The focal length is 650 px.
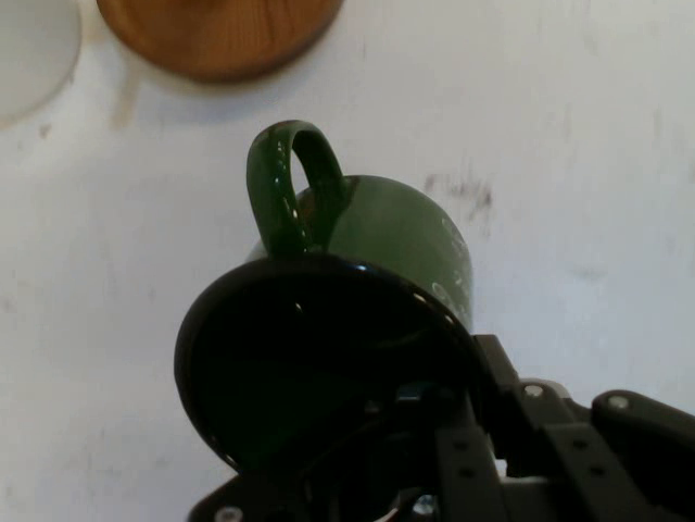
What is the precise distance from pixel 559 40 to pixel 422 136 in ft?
0.30

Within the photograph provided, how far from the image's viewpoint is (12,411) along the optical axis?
0.35 m

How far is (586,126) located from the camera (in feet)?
1.13

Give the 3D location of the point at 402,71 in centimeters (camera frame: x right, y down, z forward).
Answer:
(3.0, -10.7, 37.1)

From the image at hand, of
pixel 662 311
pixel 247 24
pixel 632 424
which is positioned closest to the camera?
pixel 632 424

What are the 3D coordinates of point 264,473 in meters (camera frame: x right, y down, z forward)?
(-0.015, 0.039, 0.120)

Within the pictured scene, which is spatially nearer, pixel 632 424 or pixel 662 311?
pixel 632 424

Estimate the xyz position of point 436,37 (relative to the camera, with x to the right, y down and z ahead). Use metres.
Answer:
(0.050, -0.126, 0.374)

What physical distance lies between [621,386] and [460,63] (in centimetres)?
18.9

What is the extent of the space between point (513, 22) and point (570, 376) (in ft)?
0.65

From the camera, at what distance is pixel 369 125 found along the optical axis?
1.188ft

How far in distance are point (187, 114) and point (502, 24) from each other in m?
0.18

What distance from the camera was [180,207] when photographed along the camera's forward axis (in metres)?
0.37

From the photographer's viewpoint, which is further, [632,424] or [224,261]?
[224,261]

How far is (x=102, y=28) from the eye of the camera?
403mm

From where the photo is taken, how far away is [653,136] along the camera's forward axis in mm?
337

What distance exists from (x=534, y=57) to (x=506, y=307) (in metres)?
0.14

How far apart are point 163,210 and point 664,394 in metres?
0.27

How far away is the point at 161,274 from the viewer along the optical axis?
0.36 metres

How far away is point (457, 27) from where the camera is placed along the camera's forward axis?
37.4 cm

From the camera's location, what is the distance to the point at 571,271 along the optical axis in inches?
12.88

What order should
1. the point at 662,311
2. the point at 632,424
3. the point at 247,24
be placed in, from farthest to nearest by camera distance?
1. the point at 247,24
2. the point at 662,311
3. the point at 632,424

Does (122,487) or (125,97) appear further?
(125,97)
